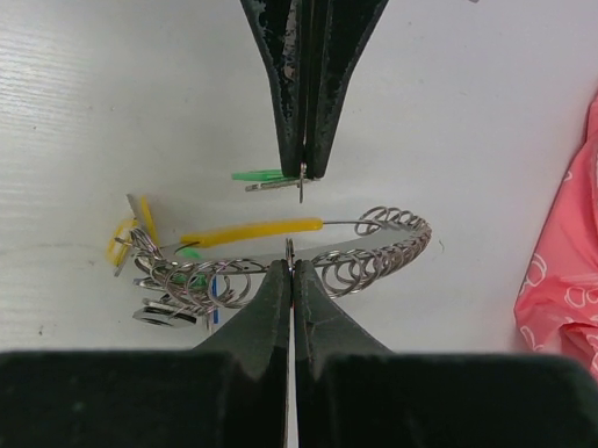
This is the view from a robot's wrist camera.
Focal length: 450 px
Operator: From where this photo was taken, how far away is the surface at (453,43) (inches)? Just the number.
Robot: 13.8
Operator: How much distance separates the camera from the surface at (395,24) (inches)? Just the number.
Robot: 12.7
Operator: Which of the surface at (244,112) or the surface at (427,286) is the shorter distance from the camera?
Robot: surface at (244,112)
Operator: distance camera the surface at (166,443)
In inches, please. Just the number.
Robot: 1.2
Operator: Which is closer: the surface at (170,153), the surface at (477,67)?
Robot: surface at (170,153)
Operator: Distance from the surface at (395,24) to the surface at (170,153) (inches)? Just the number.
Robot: 7.5
